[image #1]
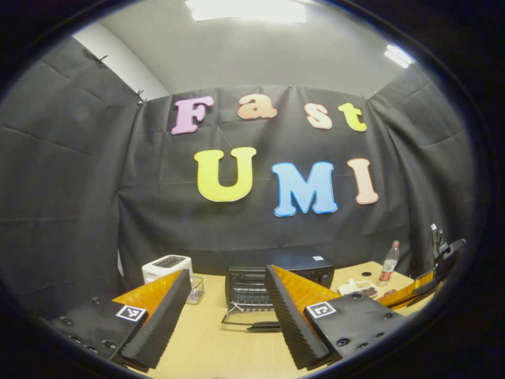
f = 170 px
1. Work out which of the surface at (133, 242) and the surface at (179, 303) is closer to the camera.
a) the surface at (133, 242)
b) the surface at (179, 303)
b) the surface at (179, 303)
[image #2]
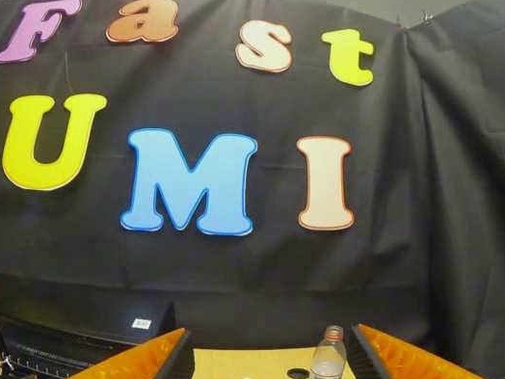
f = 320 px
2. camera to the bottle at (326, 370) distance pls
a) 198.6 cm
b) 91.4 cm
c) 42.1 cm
c) 42.1 cm
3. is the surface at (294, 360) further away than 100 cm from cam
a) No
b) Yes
a) No
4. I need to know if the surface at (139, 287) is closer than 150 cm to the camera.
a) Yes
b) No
a) Yes
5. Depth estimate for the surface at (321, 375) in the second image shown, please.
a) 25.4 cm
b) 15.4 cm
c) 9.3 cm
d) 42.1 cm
d) 42.1 cm
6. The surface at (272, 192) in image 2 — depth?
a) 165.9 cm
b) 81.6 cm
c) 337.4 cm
b) 81.6 cm
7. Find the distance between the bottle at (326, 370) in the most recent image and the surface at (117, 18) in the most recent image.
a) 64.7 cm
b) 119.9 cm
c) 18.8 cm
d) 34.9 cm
b) 119.9 cm
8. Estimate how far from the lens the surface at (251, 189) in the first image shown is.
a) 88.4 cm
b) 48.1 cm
a) 88.4 cm
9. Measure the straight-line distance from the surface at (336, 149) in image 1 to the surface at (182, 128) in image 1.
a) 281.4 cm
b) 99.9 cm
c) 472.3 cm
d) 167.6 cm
b) 99.9 cm
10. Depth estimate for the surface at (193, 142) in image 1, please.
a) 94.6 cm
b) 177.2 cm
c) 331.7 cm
a) 94.6 cm
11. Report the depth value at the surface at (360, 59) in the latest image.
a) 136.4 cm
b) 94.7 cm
b) 94.7 cm
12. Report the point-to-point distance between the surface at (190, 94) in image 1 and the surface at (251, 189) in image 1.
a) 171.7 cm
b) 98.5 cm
b) 98.5 cm
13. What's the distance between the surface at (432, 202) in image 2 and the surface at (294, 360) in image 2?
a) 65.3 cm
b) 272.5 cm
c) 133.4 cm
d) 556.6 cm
a) 65.3 cm
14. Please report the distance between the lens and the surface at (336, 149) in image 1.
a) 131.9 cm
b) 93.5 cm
b) 93.5 cm
